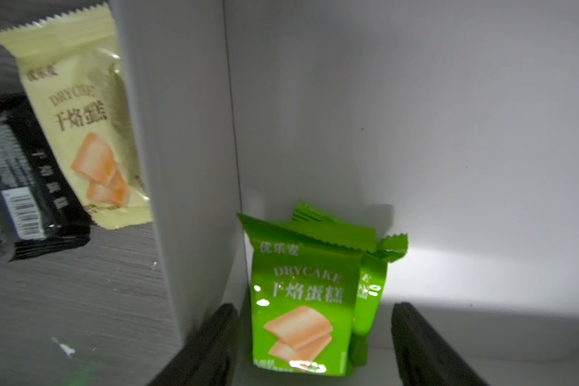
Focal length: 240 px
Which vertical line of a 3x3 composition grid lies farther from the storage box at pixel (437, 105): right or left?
left
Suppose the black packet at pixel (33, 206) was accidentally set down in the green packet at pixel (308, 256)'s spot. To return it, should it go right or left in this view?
left
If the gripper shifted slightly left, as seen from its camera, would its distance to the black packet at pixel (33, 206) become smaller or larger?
smaller
